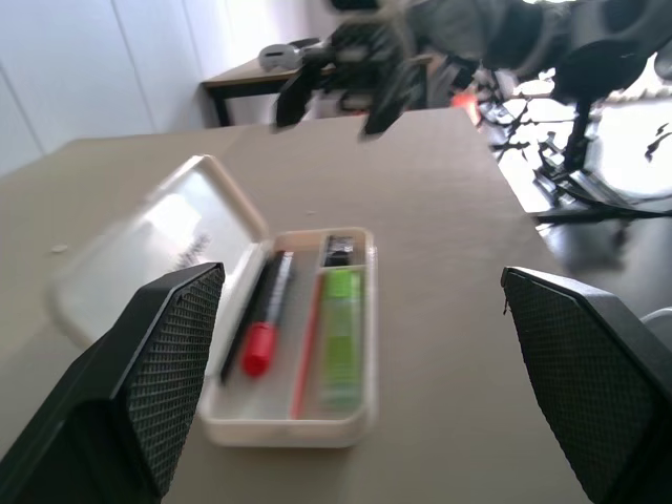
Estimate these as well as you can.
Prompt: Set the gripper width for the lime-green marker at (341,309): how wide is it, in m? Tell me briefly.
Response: The width across the lime-green marker at (341,309) works out to 0.022 metres.

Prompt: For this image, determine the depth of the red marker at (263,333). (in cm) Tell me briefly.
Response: Relative to the camera, the red marker at (263,333) sits at a depth of 26.5 centimetres.

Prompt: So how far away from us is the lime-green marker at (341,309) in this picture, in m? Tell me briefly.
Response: The camera sees the lime-green marker at (341,309) at a depth of 0.286 metres.

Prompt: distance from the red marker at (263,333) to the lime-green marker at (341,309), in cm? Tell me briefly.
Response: The distance from the red marker at (263,333) to the lime-green marker at (341,309) is 5.6 centimetres.

